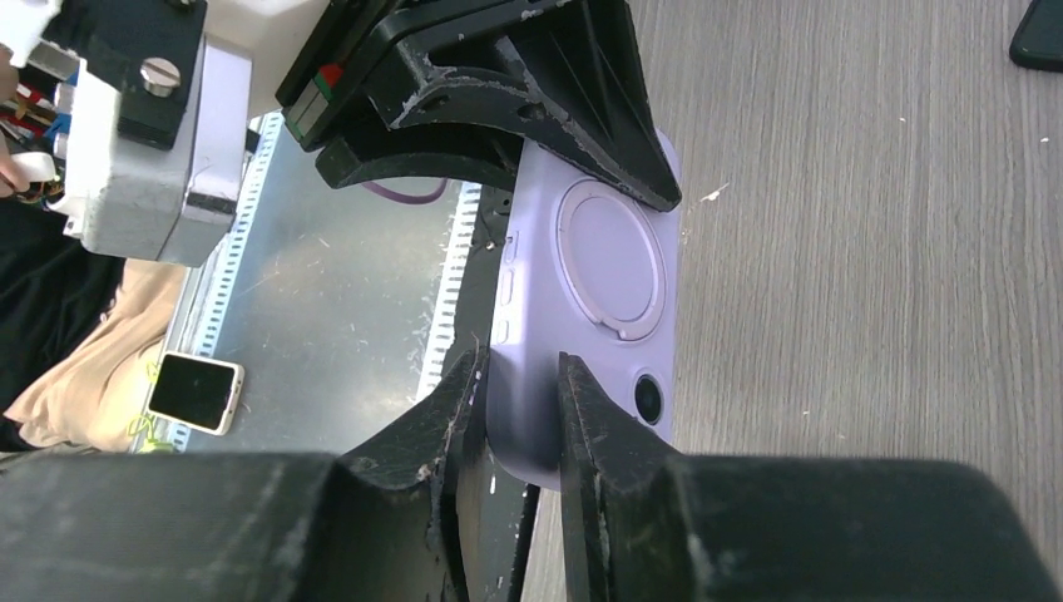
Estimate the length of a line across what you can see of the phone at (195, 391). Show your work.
True size ≈ 7.9 cm
Opposite edges: (186, 424), (206, 358)
Size in the image = √((206 - 186)² + (424 - 358)²) = 69 px
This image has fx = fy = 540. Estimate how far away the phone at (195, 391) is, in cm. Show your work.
Distance from the camera = focal length · true size / size in the image = 540 · 7.9 / 69 = 61.8 cm
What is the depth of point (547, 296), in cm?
15.6
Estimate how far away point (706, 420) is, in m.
0.365
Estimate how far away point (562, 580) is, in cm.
38.4
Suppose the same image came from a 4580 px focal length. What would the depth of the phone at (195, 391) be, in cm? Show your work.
Distance from the camera = focal length · true size / size in the image = 4580 · 7.9 / 69 = 524.4 cm
